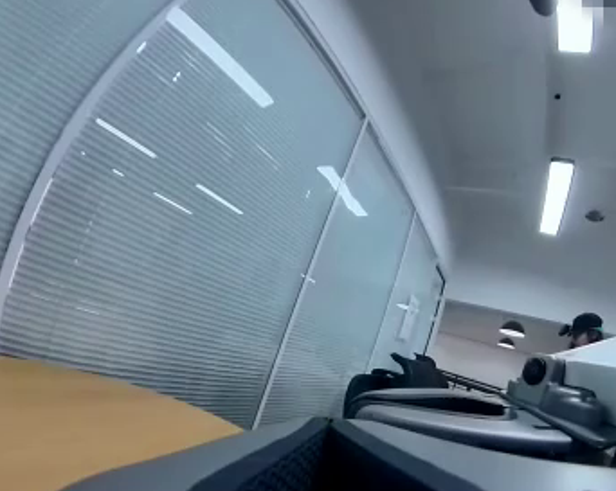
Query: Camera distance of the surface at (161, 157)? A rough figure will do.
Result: Seen from the camera, the surface at (161, 157) lies at a depth of 80 centimetres.
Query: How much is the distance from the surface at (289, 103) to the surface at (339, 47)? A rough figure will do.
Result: A string stretched from the surface at (289, 103) to the surface at (339, 47) would measure 56 centimetres.
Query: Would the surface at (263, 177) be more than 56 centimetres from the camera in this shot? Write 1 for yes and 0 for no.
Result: 1
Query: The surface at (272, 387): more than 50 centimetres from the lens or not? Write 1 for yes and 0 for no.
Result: 1
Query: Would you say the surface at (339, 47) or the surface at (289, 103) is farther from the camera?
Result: Checking the surface at (339, 47) against the surface at (289, 103), the farther from the camera turns out to be the surface at (339, 47).
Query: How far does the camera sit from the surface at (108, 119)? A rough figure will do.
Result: Relative to the camera, the surface at (108, 119) sits at a depth of 67 centimetres.
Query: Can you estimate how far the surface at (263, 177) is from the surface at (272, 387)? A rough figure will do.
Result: The estimated distance from the surface at (263, 177) to the surface at (272, 387) is 97 centimetres.
